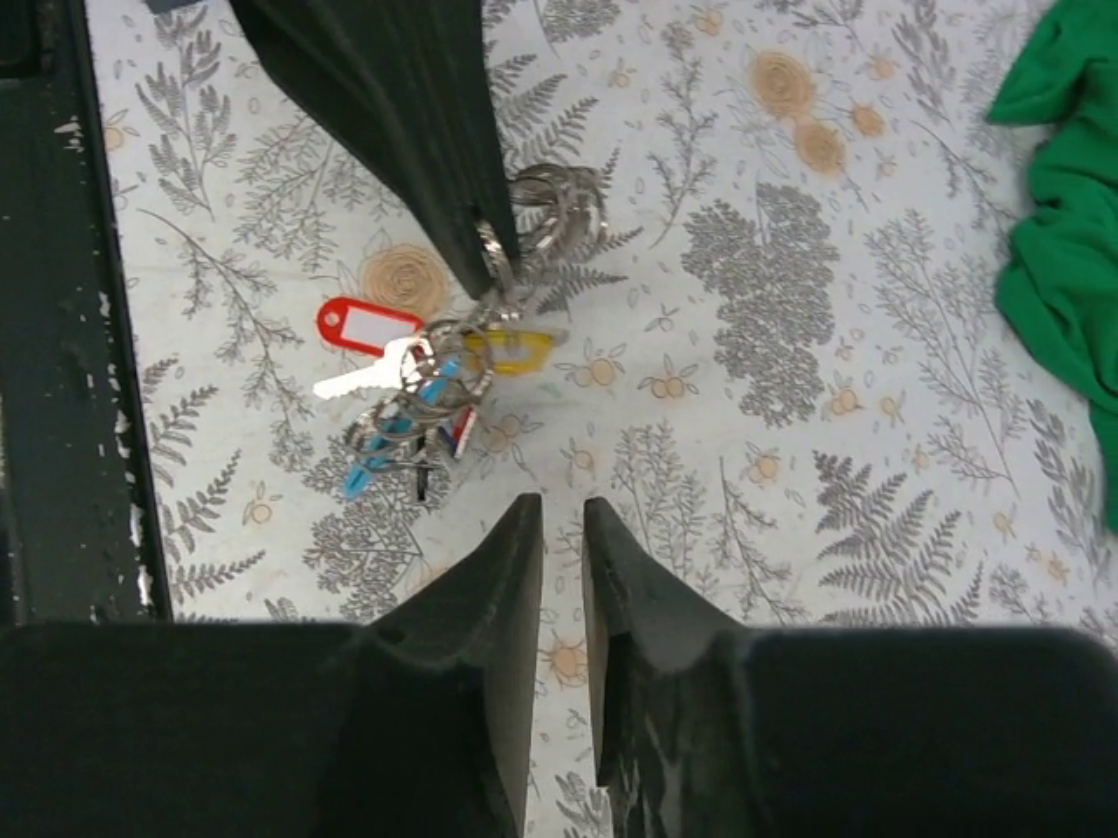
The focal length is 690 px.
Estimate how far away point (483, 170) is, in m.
0.13
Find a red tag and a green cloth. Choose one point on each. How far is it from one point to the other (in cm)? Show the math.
Red tag: pixel (351, 323), depth ≈ 29.8 cm
Green cloth: pixel (1057, 283), depth ≈ 35.9 cm
Difference in the image plane ≈ 35.6 cm
Depth difference = 35.9 − 29.8 = 6.1 cm
Straight-line distance = √(difference in the image plane² + depth difference²) = √(35.6² + 6.1²) = 36.1 cm
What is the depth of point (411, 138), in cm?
12.0
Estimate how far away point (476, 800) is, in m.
0.07
